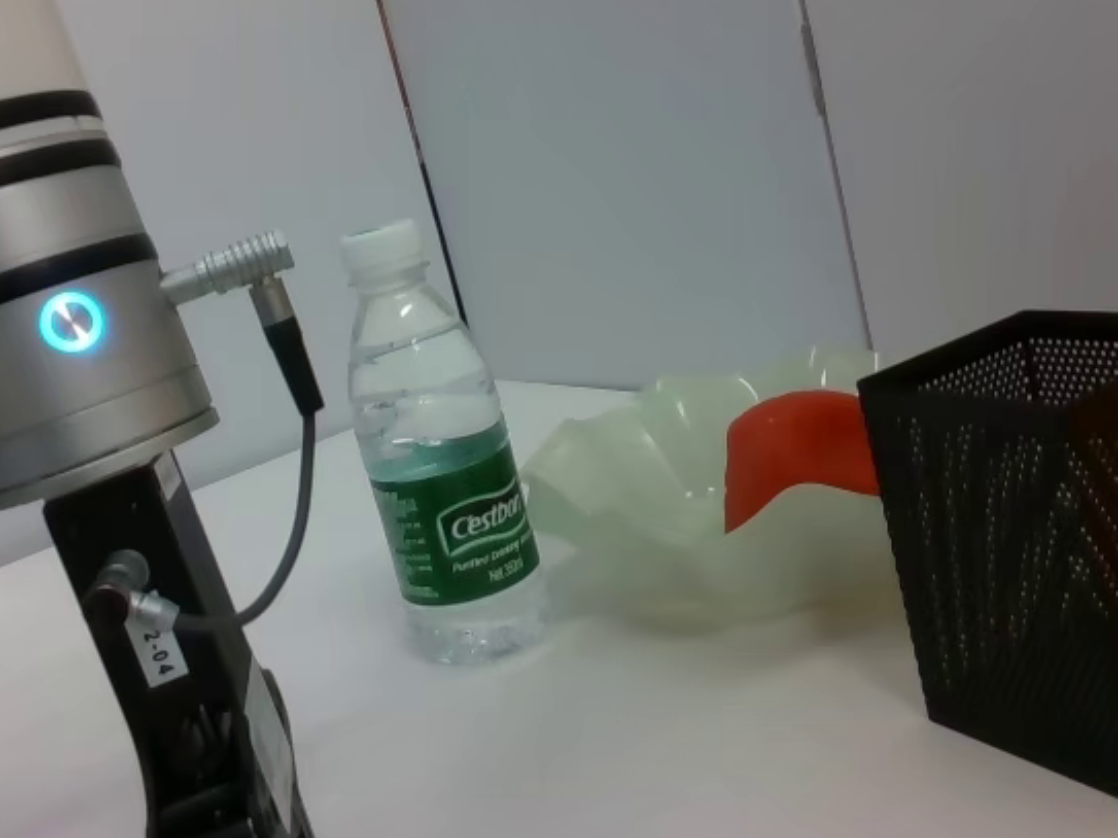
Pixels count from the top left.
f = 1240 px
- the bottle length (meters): 0.176
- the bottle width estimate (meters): 0.059
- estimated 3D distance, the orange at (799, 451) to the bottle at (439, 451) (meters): 0.137
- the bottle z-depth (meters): 0.481
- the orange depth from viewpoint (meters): 0.473
